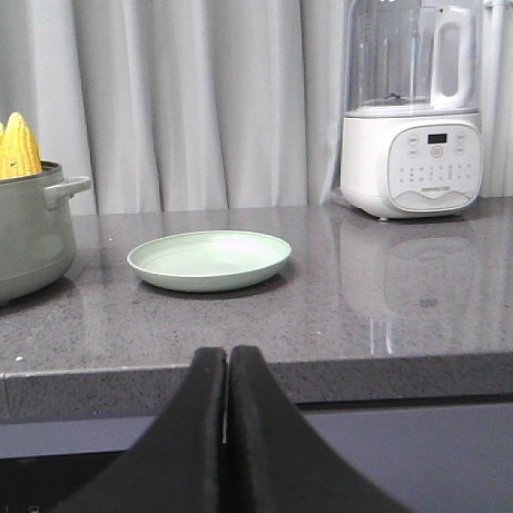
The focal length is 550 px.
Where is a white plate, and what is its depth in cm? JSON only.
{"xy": [215, 260], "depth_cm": 68.7}
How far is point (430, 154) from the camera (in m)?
0.827
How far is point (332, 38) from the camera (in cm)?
98.4
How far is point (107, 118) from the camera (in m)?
1.016
